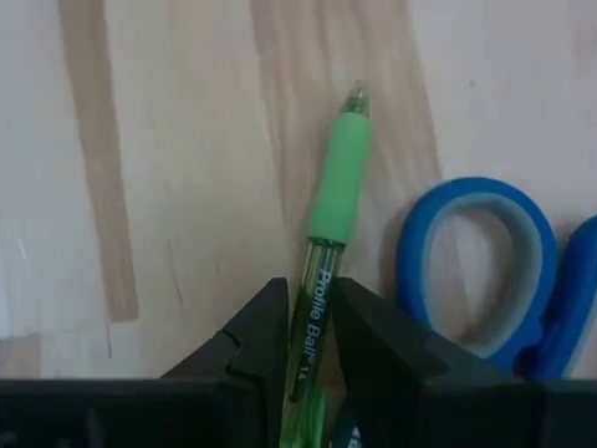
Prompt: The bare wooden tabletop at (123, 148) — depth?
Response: ~10.8 centimeters

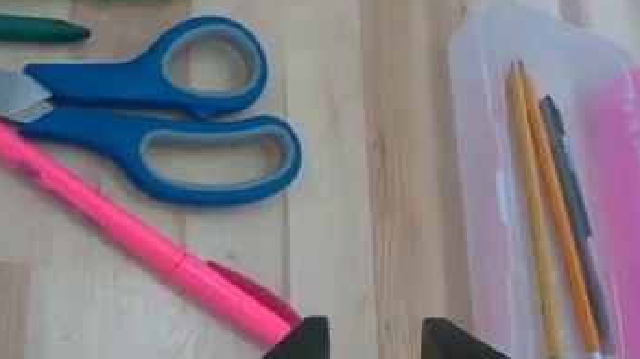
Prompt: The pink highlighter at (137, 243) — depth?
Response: ~20.0 centimeters

